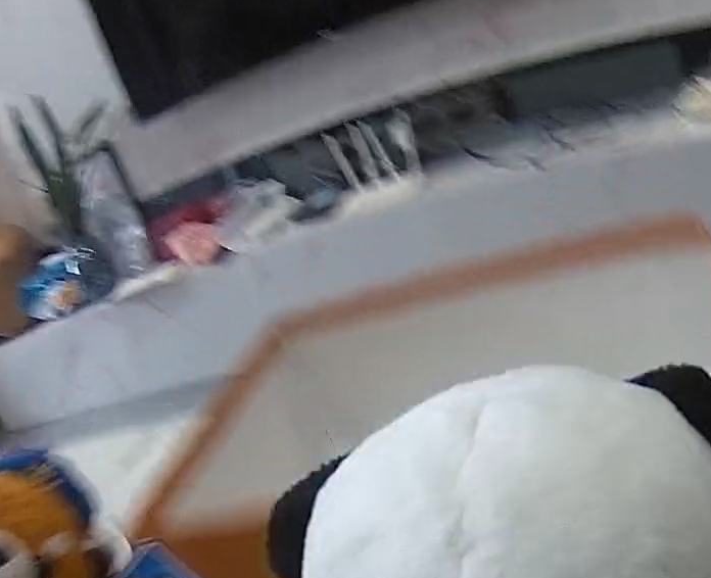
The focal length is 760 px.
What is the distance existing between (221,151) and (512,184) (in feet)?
2.836

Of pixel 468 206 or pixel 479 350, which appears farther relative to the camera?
pixel 468 206

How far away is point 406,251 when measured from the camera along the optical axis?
1672mm

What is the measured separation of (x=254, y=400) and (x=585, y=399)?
0.391 meters

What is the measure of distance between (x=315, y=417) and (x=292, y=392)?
0.095ft

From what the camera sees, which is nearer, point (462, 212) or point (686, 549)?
point (686, 549)

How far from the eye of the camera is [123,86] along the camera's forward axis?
1.920 meters

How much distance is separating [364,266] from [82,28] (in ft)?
3.641

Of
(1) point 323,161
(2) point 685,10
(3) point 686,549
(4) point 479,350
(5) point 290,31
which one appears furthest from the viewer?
(1) point 323,161

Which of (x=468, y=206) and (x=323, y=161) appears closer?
(x=468, y=206)

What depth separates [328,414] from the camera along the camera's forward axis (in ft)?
1.825

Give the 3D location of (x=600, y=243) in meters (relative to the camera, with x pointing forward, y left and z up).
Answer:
(0.444, -0.144, 0.030)

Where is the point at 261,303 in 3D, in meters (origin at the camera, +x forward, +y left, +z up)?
(1.876, 0.231, -0.031)

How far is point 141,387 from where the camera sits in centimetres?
216.6

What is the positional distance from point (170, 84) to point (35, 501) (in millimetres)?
1791

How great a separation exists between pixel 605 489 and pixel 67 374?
2370mm

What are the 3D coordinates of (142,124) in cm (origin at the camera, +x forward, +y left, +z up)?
(195.4, 56.9, 45.0)

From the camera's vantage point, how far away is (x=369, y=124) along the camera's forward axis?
1.804 metres

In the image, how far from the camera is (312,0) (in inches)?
65.07

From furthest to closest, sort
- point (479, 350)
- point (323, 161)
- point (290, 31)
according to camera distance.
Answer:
point (323, 161)
point (290, 31)
point (479, 350)

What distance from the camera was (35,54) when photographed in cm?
209.7

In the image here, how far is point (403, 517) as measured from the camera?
0.344 feet

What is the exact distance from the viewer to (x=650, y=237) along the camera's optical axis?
43.2 centimetres
